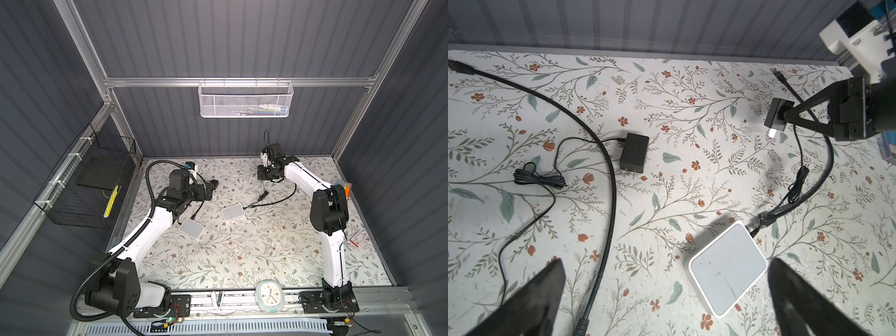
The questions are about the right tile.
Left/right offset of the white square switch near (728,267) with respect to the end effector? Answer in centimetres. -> 8.4 centimetres right
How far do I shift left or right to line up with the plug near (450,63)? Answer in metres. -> 0.315 metres left
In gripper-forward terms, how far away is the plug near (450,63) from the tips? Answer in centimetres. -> 26.9 centimetres
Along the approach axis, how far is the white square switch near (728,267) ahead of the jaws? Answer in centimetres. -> 11.6 centimetres
